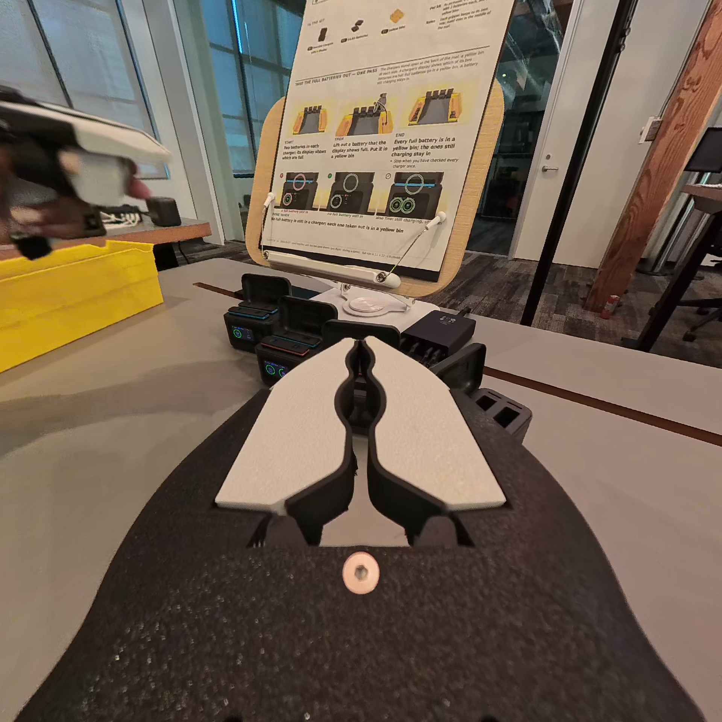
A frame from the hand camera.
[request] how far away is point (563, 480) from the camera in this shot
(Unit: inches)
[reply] It's 10 in away.
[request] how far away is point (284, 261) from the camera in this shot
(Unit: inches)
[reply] It's 16 in away.
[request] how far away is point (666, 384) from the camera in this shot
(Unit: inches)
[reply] It's 14 in away.
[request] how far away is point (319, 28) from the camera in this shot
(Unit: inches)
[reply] It's 16 in away.
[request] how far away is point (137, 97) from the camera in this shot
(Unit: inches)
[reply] It's 128 in away.
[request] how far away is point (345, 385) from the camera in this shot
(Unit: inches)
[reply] It's 4 in away.
